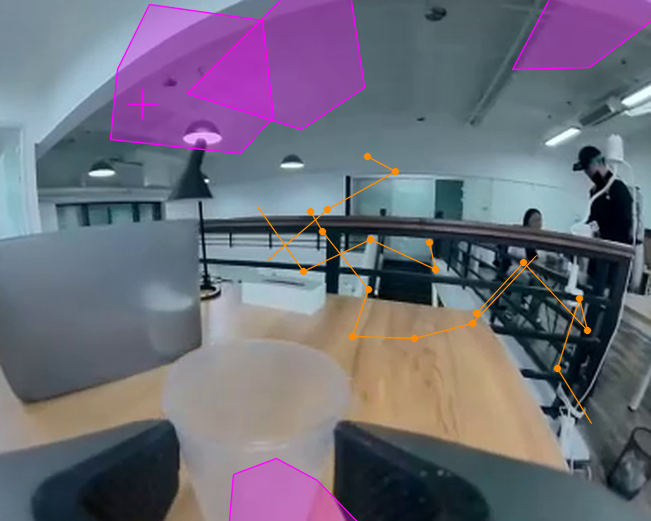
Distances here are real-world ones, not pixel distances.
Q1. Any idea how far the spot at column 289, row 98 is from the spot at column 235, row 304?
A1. approx. 185.8 in

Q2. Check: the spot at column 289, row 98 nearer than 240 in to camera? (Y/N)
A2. Y

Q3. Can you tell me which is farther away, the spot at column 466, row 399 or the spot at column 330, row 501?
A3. the spot at column 466, row 399

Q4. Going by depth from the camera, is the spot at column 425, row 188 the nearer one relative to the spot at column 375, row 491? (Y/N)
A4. N

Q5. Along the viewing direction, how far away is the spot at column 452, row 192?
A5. approx. 237.5 in

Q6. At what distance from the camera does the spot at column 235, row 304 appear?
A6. approx. 26.3 in

